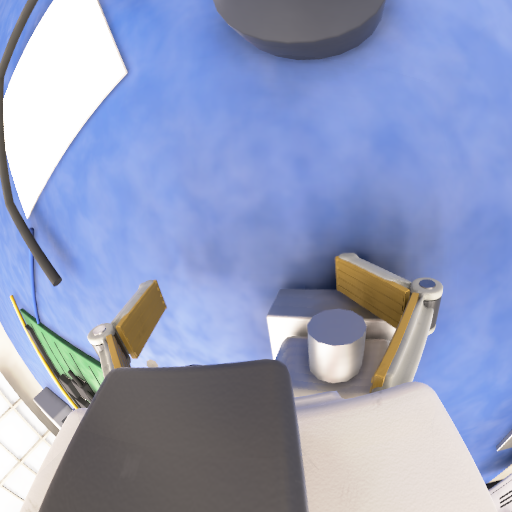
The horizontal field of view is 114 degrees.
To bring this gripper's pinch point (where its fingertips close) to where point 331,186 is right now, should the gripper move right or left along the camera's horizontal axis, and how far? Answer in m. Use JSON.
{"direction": "right", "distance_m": 0.047}

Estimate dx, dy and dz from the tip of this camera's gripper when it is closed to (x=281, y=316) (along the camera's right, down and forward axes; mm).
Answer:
(17, 20, -20)

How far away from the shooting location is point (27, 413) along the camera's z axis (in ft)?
5.190

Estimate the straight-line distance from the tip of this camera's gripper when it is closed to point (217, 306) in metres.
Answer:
0.057

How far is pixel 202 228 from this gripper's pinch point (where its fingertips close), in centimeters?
5.5

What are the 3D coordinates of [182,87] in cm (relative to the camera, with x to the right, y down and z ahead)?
(-5.1, -11.7, 14.7)

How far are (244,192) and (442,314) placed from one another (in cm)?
16.6

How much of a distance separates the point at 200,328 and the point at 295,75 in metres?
0.218

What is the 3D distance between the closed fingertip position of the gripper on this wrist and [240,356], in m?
0.097

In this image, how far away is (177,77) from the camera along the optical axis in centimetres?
14.4

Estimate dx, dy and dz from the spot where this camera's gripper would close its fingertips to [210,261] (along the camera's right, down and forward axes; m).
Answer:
(-0.034, -0.013, 0.024)

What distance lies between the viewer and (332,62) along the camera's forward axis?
0.113m

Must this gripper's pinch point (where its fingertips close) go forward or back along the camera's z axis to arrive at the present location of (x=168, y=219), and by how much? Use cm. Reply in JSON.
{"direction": "forward", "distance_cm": 2.2}

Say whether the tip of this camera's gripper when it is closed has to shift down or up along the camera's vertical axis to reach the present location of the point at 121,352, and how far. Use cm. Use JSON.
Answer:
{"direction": "down", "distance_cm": 3.2}

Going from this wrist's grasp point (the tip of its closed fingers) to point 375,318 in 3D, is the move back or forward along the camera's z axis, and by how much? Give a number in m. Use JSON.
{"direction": "back", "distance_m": 0.040}

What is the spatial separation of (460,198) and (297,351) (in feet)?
0.441

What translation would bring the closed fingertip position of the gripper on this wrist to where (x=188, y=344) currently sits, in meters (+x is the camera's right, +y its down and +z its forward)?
(-0.068, 0.075, 0.077)

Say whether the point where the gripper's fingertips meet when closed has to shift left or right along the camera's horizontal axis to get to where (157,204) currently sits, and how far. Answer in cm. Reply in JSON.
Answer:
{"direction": "left", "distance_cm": 7.7}

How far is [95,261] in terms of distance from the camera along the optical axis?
0.828 ft

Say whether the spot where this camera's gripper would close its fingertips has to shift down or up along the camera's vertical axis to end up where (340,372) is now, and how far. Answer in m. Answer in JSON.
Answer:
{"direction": "down", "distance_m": 0.037}
